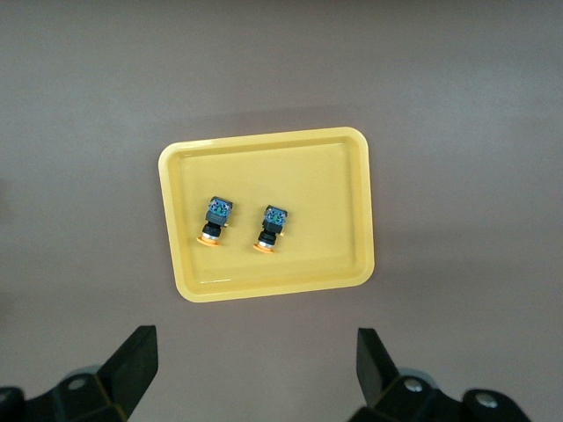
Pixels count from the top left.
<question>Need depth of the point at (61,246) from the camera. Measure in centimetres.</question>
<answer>57.1 centimetres</answer>
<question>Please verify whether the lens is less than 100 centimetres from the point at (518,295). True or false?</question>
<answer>true</answer>
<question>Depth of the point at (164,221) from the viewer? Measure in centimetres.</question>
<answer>57.4 centimetres</answer>
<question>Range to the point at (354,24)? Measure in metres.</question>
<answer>0.540 metres</answer>
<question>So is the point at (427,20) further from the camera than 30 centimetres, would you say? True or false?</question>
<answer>true</answer>
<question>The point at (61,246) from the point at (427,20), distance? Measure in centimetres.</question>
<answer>71.2 centimetres</answer>
